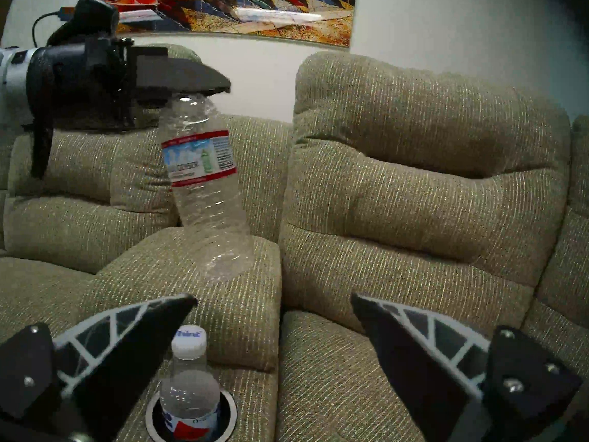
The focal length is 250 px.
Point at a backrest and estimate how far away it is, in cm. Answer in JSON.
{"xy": [426, 194], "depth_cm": 51.2}
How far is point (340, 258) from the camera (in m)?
0.591
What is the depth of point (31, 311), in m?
0.430
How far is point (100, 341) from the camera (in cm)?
6.5
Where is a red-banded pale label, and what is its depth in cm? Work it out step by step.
Position in the image: (202, 157)
Edges: (166, 165), (232, 151)
Apparent size = √((232 - 166)² + (165 - 151)²) = 67 px
Real size ≈ 5.9 cm
Distance from the camera = focal length × real size / apparent size = 250 × 5.9 / 67 = 22.0 cm
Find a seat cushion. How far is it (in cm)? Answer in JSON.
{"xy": [346, 432], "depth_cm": 32.7}
